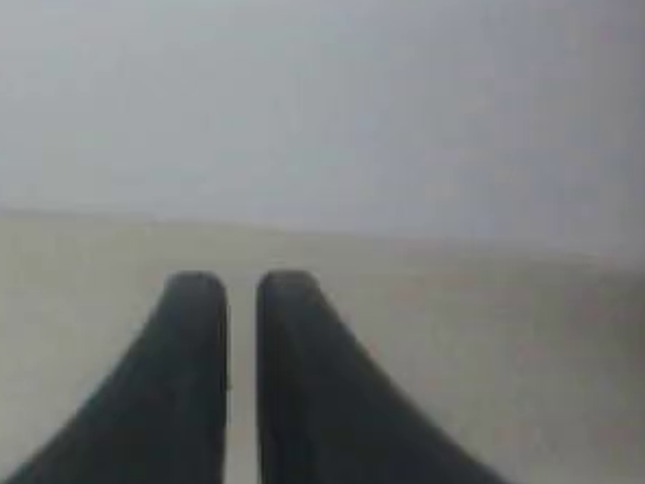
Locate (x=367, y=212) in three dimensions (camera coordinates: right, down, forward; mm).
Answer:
(30, -20, 720)

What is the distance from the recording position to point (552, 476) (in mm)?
518

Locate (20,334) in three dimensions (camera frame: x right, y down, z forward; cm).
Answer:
(-16.2, 5.0, 57.9)

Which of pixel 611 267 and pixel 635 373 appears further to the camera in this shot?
pixel 611 267

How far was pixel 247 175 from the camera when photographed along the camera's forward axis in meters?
0.709

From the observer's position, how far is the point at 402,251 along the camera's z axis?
71.2 centimetres

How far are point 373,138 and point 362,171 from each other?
2.4cm

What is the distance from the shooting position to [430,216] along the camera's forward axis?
2.365 ft

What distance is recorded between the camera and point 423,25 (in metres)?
0.659

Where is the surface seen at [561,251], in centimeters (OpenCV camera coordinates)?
(15.7, 0.5, 73.0)

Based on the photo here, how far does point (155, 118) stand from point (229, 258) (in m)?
0.104

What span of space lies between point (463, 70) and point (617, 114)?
100 millimetres

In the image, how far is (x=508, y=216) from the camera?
0.720m

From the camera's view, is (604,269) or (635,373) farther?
(604,269)

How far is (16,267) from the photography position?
0.647 m

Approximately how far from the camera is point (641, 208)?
28.09 inches

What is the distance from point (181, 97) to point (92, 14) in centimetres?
7.8

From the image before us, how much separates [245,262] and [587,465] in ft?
0.804

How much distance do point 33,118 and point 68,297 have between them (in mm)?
142

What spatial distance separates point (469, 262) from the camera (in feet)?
2.323
